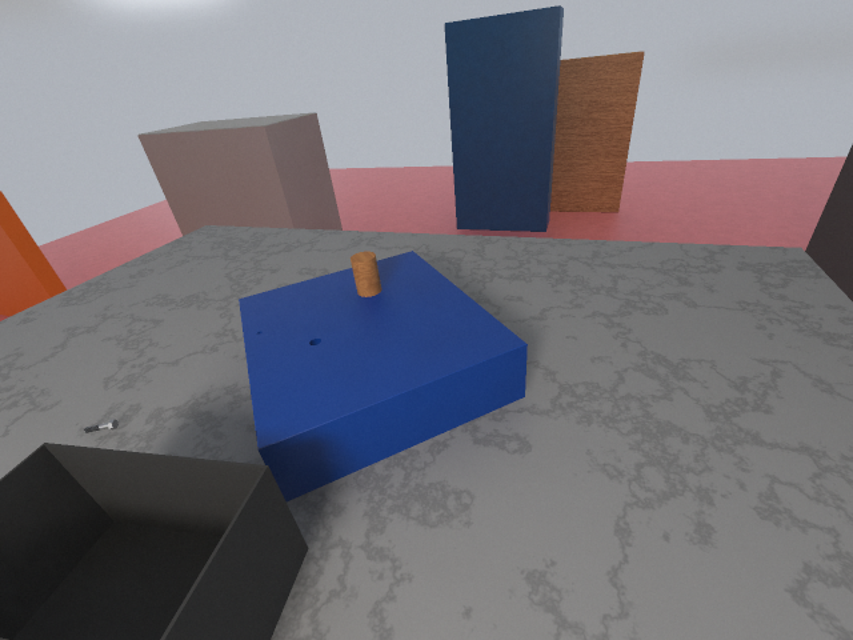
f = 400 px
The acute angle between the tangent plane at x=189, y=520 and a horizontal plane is 90 deg.
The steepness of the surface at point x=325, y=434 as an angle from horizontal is 90 deg.
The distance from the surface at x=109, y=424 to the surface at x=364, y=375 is 233 millimeters.
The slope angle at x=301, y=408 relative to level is 0 deg.
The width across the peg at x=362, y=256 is 24 millimeters.
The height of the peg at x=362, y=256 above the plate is 36 millimeters.
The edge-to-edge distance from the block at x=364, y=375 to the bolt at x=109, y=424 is 119 millimeters.
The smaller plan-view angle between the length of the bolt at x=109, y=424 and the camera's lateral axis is 12 deg.
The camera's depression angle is 33 deg.
